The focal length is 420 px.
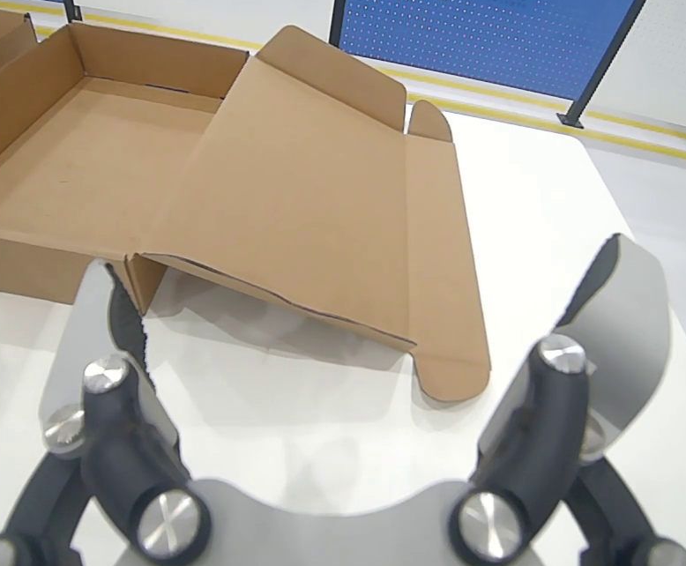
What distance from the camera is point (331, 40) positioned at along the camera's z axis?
2.245 meters

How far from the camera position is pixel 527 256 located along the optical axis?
0.416 m

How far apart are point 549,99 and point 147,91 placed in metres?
2.557

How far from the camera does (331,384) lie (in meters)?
0.304

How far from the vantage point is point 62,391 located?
8.6cm

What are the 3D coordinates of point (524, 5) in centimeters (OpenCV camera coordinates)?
(94.0, -142.3, 202.0)

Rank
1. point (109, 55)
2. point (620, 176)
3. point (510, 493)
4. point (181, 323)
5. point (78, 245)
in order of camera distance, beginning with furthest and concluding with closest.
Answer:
point (620, 176)
point (109, 55)
point (181, 323)
point (78, 245)
point (510, 493)

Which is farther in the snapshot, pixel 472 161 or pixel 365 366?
pixel 472 161

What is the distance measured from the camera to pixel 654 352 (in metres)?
0.083

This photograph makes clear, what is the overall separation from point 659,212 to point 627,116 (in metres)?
0.915

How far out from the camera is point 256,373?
0.982 feet

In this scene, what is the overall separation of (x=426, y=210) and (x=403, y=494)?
10.36 inches

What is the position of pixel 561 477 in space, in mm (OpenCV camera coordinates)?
(35, 31, 69)

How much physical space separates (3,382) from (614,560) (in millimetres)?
327

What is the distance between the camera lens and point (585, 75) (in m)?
2.256

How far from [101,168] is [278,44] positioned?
0.759 ft

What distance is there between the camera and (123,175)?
39.1 cm

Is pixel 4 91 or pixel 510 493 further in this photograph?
pixel 4 91

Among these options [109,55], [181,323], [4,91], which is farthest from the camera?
[109,55]

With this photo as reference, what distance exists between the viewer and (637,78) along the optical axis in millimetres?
2210

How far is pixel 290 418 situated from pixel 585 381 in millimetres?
231

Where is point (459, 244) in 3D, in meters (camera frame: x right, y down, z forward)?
(0.113, -0.037, 0.407)
